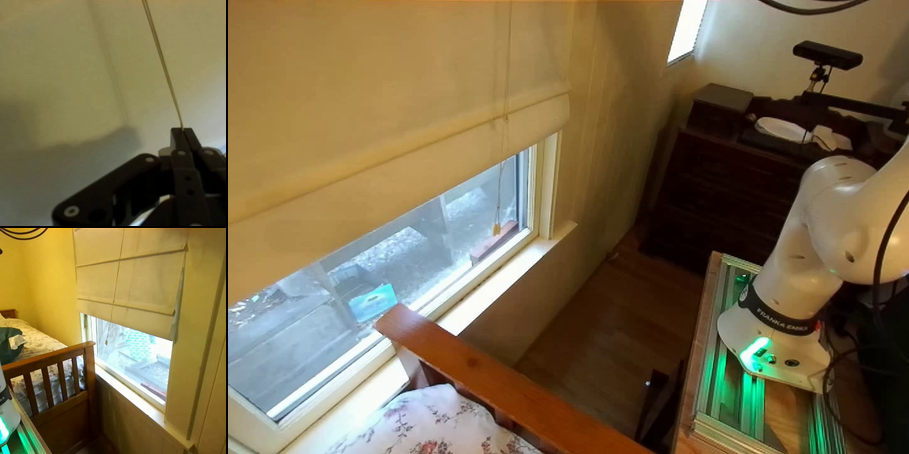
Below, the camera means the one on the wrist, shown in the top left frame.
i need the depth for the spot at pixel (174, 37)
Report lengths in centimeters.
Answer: 20.3
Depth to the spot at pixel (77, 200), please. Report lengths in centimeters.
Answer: 9.2
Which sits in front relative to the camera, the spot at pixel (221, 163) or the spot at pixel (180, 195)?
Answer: spot at pixel (180, 195)
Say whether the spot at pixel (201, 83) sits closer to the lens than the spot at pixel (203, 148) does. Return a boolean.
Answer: false
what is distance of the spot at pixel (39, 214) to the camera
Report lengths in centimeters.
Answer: 22.2
